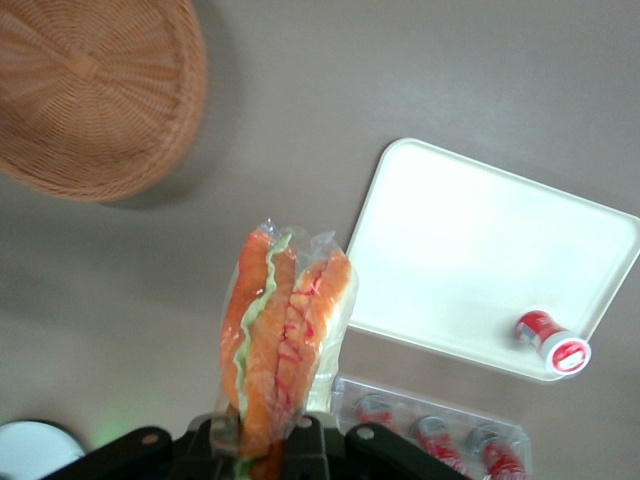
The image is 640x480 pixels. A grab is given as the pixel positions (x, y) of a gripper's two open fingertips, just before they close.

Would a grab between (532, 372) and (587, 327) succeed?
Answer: Yes

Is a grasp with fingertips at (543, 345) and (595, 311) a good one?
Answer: No

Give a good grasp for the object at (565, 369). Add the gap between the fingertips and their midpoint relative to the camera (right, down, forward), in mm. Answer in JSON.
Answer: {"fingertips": [[532, 364], [576, 324]], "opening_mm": 75, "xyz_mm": [299, 129, 499]}

